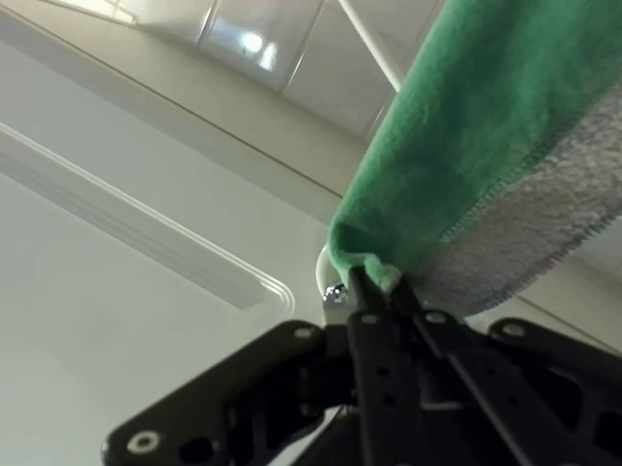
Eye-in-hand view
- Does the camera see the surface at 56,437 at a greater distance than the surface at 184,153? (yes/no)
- Yes
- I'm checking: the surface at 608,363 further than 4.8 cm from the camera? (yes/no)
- Yes
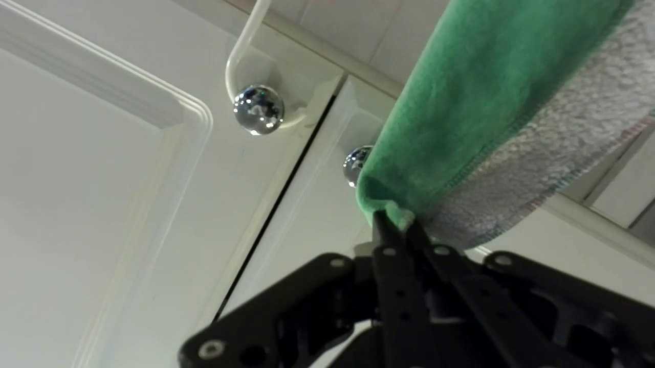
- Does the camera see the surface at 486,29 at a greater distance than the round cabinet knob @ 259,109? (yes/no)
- No
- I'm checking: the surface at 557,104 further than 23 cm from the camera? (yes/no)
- No
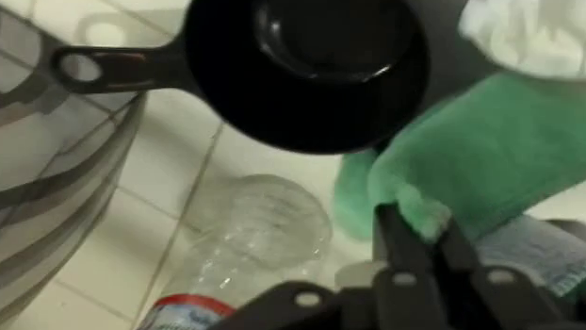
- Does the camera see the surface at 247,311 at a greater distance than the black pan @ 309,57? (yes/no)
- No
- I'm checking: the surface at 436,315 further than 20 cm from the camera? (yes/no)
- No
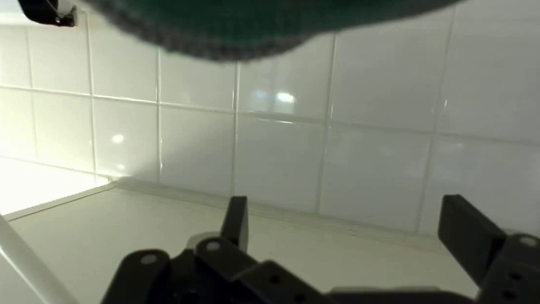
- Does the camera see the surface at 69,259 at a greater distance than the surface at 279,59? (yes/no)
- No
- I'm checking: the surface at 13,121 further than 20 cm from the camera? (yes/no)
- Yes
